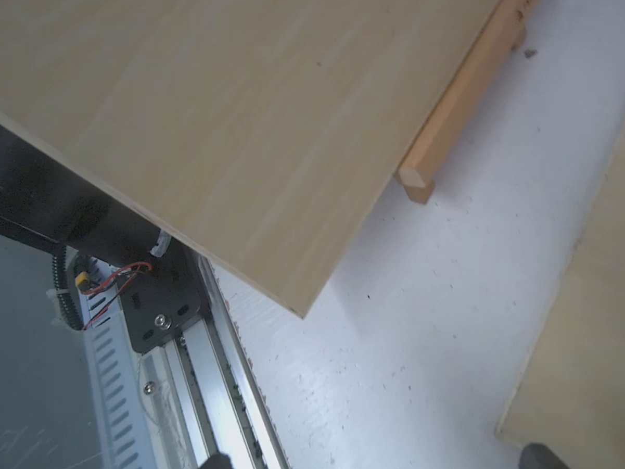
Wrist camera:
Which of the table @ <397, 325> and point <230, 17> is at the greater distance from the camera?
The table @ <397, 325>.
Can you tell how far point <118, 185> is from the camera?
15.0 centimeters.
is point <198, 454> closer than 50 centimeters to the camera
Yes.
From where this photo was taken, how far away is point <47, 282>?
38.0 centimeters.
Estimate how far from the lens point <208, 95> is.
16.4 centimeters.
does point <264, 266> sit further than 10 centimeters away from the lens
Yes.
